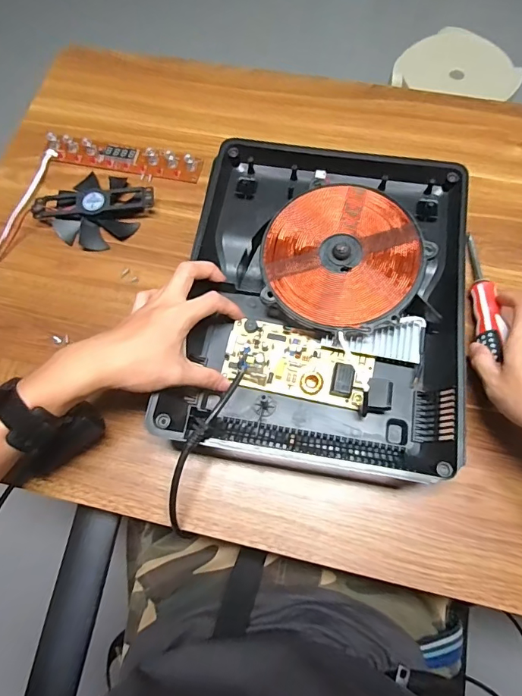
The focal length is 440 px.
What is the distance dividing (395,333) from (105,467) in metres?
0.31

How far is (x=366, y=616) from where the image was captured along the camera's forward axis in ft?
1.60

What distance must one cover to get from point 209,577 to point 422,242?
1.453 feet

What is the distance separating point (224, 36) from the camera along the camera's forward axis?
2.08 metres

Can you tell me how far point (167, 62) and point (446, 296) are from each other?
51.4 cm

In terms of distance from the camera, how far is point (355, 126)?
577 mm

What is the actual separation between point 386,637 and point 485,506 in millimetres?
198

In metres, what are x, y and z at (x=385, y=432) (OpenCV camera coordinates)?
(0.118, 0.080, 0.414)

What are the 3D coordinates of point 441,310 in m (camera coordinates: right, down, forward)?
(0.186, -0.039, 0.447)

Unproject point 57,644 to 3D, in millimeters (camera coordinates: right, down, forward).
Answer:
(-214, 311, 458)

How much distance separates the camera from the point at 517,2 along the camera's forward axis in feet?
5.88

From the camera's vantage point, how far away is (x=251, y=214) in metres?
0.49

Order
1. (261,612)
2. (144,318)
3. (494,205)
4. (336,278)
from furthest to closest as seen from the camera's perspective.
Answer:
(494,205) > (261,612) > (336,278) > (144,318)

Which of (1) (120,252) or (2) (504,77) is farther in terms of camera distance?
(2) (504,77)

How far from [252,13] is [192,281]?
2.19 metres

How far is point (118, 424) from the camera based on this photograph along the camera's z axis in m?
0.45

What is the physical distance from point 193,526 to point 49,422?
16.0 cm

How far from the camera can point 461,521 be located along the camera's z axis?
1.313ft

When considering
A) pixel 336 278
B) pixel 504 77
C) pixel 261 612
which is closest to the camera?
pixel 336 278

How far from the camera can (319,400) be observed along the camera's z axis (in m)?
0.42

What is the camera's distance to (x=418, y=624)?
1.660 feet

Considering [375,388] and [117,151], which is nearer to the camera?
[375,388]

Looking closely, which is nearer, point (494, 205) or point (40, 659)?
point (40, 659)
